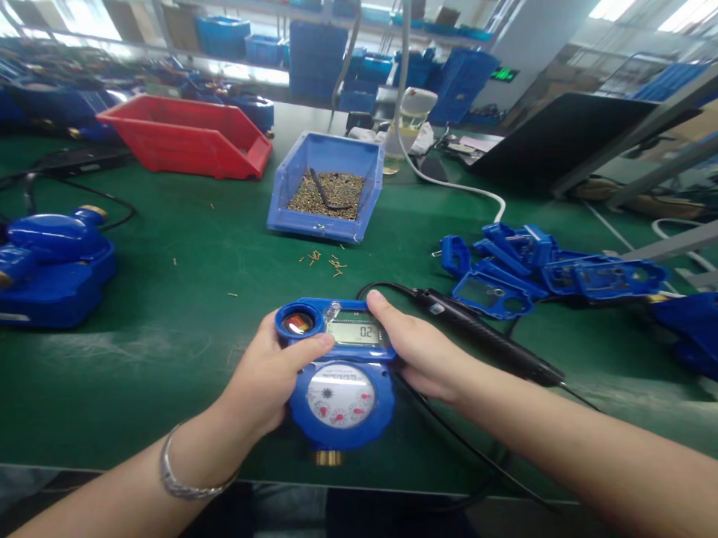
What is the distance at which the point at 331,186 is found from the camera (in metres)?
0.49

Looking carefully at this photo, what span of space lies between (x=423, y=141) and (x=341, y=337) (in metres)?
0.81

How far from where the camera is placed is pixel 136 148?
0.39 metres

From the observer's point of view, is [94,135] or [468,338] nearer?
[468,338]

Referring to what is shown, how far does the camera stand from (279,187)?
35.1cm

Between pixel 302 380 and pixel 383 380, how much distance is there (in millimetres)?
68

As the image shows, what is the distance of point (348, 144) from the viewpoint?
46.4 cm

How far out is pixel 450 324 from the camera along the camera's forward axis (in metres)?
0.34

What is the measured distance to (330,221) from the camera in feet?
1.25

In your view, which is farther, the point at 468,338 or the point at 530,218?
the point at 530,218

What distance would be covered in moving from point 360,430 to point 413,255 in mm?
349

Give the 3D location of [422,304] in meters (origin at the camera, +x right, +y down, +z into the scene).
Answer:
(0.088, 0.068, 0.361)

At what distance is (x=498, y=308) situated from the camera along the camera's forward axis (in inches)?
16.01

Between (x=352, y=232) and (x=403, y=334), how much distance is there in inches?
9.80

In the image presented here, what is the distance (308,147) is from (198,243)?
0.33 metres

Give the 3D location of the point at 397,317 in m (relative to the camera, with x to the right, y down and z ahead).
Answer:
(0.031, 0.054, 0.206)

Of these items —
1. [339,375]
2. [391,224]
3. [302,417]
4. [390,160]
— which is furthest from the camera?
[390,160]

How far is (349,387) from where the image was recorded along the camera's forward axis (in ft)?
0.66

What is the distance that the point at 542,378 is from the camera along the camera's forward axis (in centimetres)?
31.8

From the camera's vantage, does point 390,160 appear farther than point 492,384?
Yes

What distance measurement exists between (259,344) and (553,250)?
0.54 m

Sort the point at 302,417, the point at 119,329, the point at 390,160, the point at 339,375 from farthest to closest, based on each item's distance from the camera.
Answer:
the point at 390,160, the point at 119,329, the point at 339,375, the point at 302,417

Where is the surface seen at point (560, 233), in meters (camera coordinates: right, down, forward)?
(0.474, -0.113, 0.655)
